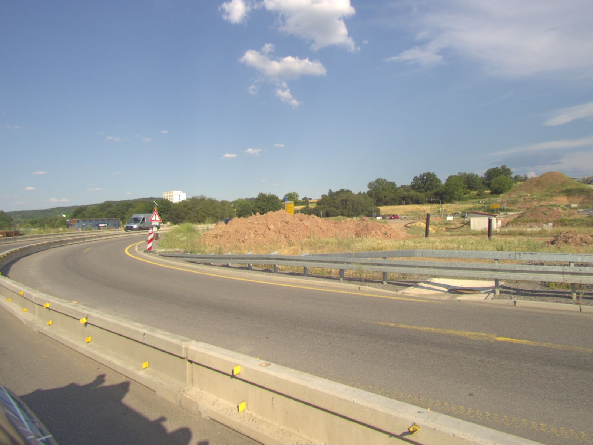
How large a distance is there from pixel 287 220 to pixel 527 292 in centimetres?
3652

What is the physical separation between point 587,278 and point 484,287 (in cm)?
257

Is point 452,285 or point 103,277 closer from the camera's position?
point 452,285

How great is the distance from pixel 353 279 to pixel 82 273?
9732 millimetres

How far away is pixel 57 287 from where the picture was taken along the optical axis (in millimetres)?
9880

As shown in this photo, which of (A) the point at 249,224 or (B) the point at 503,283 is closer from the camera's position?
(B) the point at 503,283

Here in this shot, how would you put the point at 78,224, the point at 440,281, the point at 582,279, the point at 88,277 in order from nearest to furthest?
the point at 582,279
the point at 440,281
the point at 88,277
the point at 78,224

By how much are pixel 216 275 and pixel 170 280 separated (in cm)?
163

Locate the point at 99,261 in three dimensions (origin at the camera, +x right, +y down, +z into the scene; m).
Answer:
(-9.41, 1.82, 18.03)

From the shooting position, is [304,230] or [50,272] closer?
[50,272]

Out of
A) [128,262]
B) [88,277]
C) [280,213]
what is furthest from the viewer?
[280,213]

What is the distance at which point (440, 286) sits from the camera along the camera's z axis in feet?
30.5

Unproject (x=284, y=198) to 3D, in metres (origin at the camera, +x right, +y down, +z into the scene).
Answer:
(-2.24, -4.42, 69.55)

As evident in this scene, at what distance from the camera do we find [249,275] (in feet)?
37.5

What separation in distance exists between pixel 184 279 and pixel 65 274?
478 centimetres

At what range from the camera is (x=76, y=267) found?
15.4m

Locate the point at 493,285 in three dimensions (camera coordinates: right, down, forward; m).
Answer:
(4.85, 1.51, 8.98)

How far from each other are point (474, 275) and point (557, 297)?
1519 mm

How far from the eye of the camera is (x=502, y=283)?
890cm

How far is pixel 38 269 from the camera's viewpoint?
48.1 ft

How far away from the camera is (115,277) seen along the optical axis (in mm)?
11941

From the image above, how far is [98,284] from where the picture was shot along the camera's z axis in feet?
33.9

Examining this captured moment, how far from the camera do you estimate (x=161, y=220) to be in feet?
115
